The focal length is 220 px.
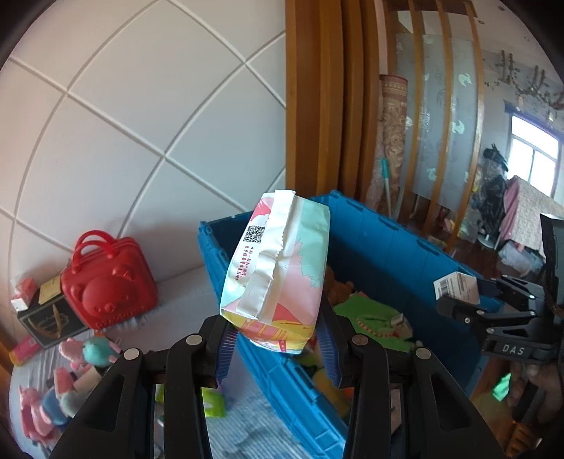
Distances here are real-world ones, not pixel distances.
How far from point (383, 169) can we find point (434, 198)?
472 mm

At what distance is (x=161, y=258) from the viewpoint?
0.719 m

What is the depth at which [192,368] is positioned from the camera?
0.062 metres

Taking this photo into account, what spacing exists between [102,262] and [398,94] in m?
1.489

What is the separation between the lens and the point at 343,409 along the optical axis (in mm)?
260

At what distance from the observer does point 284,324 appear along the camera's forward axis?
84mm

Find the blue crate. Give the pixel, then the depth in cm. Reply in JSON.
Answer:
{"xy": [388, 247], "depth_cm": 49.3}

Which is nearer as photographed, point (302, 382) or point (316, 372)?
point (302, 382)

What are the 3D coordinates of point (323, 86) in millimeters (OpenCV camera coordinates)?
(165, -575, 648)

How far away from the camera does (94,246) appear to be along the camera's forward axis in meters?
0.509

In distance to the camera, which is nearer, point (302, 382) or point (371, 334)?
point (302, 382)

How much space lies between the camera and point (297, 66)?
1.849ft

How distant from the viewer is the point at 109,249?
47.3cm

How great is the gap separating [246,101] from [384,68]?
42.22 inches

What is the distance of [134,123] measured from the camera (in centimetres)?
47.2

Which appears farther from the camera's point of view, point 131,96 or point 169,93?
point 169,93

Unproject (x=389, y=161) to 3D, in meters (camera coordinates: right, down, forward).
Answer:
(0.629, -0.458, 1.067)

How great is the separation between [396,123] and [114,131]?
129.0 centimetres

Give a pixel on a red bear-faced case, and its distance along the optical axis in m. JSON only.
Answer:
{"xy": [106, 282], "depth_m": 0.458}
